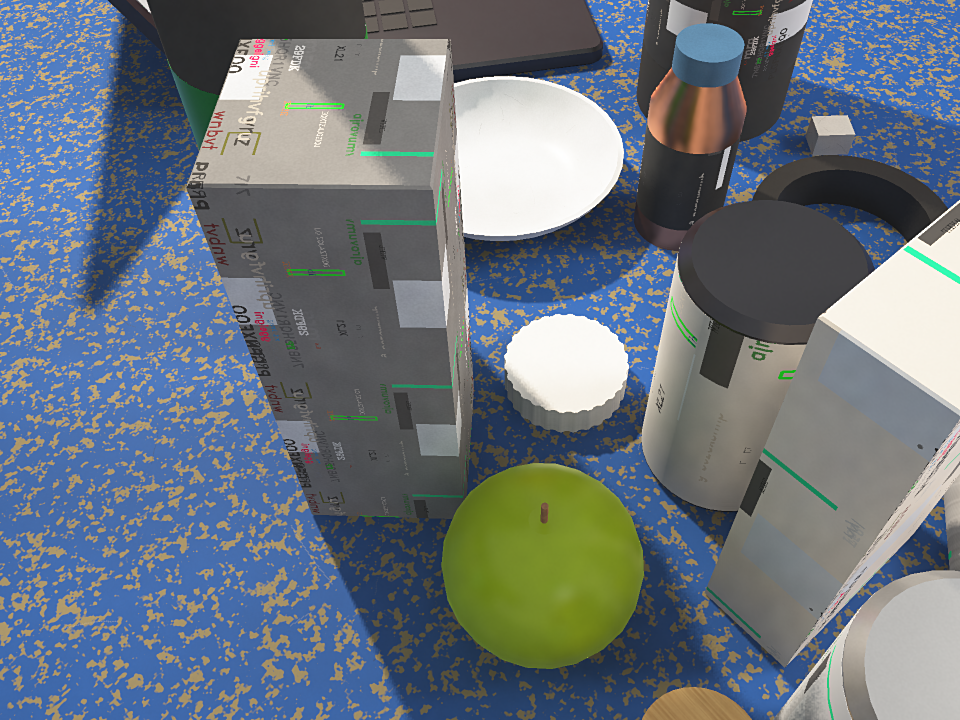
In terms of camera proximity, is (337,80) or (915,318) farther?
(337,80)

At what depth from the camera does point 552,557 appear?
0.301m

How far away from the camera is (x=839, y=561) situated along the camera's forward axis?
0.275 m

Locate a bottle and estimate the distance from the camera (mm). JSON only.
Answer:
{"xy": [691, 135], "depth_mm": 416}

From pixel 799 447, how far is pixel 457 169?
0.144 m

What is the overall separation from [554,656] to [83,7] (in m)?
0.570

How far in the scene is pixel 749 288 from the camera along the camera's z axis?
29.6cm

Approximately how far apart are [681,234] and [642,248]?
22 millimetres

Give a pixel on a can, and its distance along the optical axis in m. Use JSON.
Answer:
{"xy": [739, 340], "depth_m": 0.293}

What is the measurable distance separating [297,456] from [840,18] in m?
0.478

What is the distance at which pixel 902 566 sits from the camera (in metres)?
0.365

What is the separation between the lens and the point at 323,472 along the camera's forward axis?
0.357 metres

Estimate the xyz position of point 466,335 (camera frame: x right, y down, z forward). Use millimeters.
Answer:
(-6, -10, 369)

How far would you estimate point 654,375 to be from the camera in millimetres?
362

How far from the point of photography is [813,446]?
0.833 ft

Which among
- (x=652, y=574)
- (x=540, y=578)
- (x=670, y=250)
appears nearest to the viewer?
(x=540, y=578)

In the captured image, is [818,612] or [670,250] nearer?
[818,612]

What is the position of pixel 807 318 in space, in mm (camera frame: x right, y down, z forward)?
(105, -13, 288)

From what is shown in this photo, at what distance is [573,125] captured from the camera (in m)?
0.515
